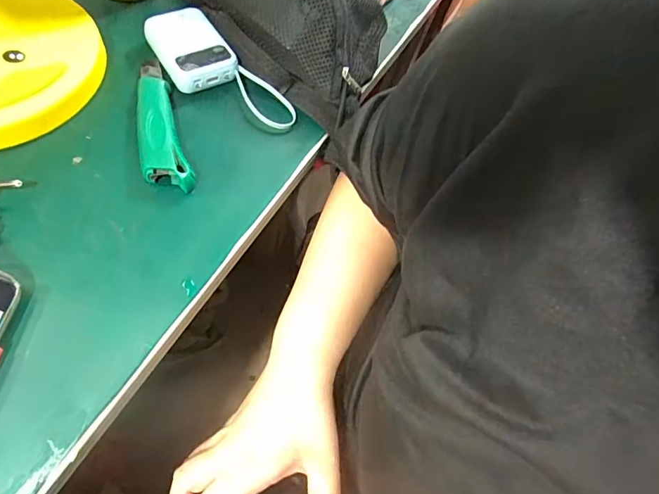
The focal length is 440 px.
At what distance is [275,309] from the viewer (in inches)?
43.83

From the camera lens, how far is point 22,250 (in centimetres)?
31.2

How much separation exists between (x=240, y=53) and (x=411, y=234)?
288 mm

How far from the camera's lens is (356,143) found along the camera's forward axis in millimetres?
362

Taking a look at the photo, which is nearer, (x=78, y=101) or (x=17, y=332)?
(x=17, y=332)

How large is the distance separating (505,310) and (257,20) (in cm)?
35.5

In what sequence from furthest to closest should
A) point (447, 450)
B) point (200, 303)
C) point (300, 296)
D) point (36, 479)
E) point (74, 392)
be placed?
point (300, 296)
point (200, 303)
point (74, 392)
point (36, 479)
point (447, 450)

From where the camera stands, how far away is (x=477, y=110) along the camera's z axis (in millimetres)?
200

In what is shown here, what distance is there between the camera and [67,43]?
0.38 meters

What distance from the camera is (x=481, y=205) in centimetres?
20.6

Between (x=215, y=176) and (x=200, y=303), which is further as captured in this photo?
(x=215, y=176)

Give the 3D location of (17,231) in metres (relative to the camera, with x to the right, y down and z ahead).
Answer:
(-0.239, -0.011, 0.317)

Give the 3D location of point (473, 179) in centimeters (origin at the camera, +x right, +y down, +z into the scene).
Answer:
(6.3, -3.1, 20.5)

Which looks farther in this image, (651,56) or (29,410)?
(29,410)

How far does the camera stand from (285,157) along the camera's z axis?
0.40 metres

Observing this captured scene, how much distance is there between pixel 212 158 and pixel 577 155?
0.30 meters

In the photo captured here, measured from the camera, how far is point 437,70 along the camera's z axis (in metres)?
0.23

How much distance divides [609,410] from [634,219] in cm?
7.4

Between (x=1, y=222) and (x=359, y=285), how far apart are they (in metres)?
0.28

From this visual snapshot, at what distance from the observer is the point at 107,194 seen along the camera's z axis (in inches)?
13.50

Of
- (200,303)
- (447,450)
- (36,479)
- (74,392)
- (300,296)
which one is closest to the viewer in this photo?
(447,450)

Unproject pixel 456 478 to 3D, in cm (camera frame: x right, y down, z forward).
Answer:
(5.7, 10.6, 22.0)
